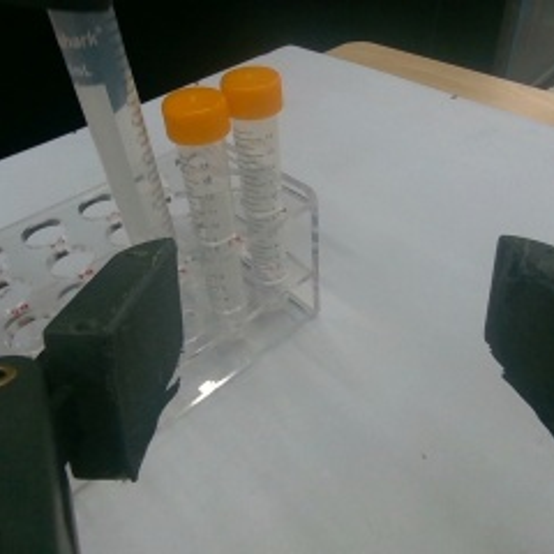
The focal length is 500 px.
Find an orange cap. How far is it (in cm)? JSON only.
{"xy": [250, 84], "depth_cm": 16.5}
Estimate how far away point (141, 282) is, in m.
0.084
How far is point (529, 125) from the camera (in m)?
0.381
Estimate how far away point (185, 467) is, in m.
0.197
